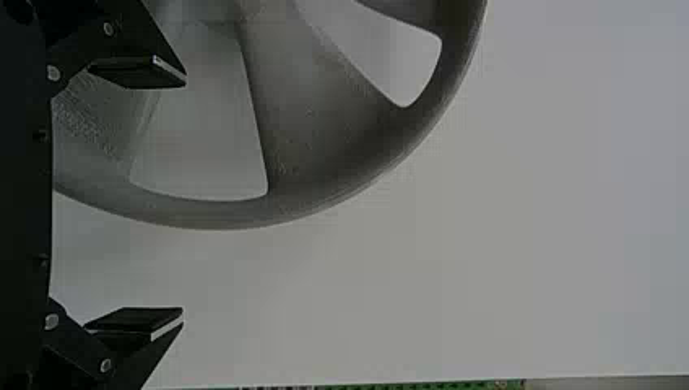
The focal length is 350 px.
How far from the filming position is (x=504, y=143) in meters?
0.290

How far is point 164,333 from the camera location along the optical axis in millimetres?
127

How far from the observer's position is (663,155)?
11.93 inches

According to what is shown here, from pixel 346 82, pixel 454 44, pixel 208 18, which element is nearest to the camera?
pixel 454 44

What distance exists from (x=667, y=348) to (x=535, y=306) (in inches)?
5.27

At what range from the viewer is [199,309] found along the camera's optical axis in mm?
278

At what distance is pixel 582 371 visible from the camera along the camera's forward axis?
1.012 feet

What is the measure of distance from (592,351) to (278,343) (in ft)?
0.900

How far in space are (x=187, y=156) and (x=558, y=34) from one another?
316 mm

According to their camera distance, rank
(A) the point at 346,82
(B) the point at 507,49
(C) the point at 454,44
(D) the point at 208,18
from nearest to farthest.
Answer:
(C) the point at 454,44 < (A) the point at 346,82 < (D) the point at 208,18 < (B) the point at 507,49

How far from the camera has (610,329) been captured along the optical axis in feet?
1.007

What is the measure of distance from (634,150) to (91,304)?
465mm

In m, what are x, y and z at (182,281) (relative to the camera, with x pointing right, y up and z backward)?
(-0.129, -0.066, -0.275)

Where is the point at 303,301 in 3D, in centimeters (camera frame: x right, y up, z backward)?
(-3.5, -8.4, -28.5)

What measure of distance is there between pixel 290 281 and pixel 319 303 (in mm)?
30

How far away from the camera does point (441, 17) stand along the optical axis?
198mm

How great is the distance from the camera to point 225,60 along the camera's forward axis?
0.870 feet

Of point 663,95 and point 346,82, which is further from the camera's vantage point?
point 663,95

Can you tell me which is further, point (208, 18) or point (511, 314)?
point (511, 314)

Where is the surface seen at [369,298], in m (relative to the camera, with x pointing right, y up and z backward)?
(0.019, -0.082, -0.289)

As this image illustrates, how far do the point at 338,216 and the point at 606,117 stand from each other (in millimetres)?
243

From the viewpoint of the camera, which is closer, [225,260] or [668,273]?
[225,260]

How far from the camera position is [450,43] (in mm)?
196
